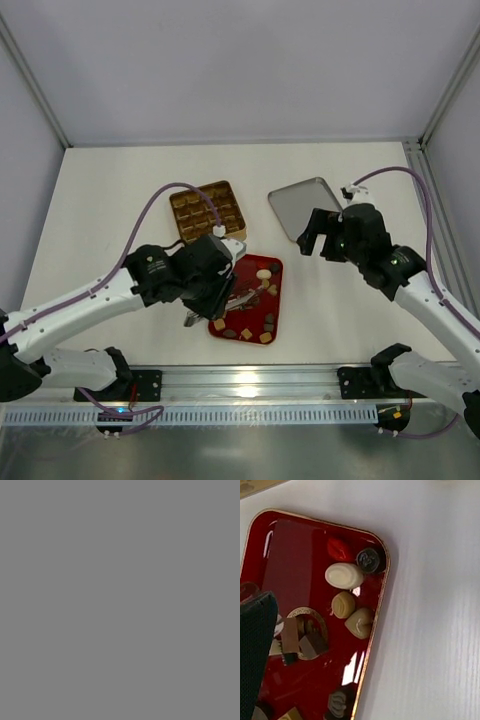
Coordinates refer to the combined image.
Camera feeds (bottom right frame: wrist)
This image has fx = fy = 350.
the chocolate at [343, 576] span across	25 mm
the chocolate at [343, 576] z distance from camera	334 mm
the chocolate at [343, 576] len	40 mm
